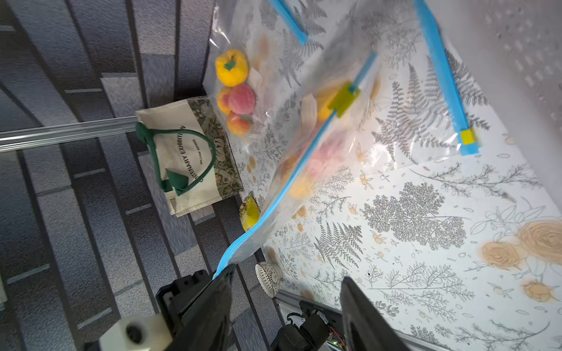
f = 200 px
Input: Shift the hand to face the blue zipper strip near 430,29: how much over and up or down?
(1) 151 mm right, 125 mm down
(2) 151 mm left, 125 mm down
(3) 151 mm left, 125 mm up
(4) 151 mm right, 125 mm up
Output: (4) 151 mm right, 125 mm up
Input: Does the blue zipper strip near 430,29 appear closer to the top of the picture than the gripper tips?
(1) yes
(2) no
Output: (1) yes
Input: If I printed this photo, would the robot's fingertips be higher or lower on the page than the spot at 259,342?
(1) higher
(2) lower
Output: (1) higher
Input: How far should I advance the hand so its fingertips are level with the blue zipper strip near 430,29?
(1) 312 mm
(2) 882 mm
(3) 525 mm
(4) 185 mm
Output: (4) 185 mm
